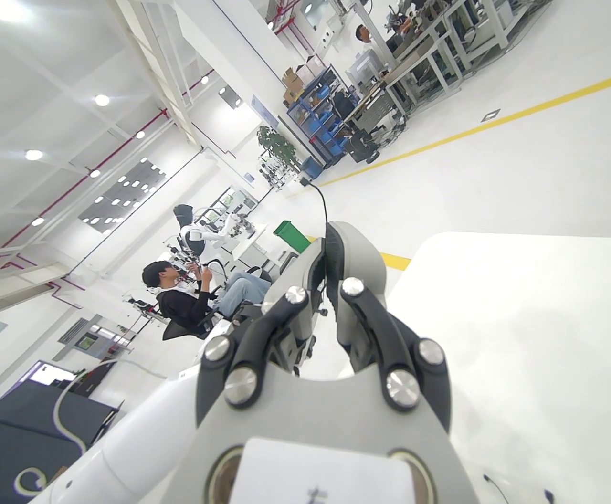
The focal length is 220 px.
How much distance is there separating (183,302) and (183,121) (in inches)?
222.47

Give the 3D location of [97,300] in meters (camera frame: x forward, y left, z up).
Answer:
(4.942, 5.259, -1.503)

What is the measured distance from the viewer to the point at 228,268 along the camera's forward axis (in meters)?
2.840

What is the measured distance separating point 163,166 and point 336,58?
16.426 feet

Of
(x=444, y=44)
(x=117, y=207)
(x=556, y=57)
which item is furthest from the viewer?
(x=117, y=207)

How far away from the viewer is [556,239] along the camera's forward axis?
1.080ft

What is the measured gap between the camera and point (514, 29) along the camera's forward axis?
8.792 ft

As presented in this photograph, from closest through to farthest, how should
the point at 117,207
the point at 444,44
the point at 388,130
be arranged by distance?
the point at 444,44 → the point at 388,130 → the point at 117,207

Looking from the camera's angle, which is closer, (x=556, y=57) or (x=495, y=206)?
(x=495, y=206)

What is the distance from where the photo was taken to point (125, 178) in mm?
5261

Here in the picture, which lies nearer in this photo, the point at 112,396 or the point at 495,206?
the point at 495,206

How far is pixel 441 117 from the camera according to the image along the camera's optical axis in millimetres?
2630

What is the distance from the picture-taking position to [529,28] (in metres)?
2.478

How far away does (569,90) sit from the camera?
4.769 feet

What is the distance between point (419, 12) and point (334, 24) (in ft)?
6.607

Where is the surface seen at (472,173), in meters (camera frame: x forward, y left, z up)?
(1.589, -1.116, 0.463)

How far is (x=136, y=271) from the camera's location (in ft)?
17.340

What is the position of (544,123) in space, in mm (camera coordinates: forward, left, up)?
(1427, -1482, 752)

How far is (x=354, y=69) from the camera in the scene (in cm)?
348.5

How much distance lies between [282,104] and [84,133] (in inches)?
153.49

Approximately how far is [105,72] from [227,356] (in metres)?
6.118

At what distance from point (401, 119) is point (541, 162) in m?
2.649
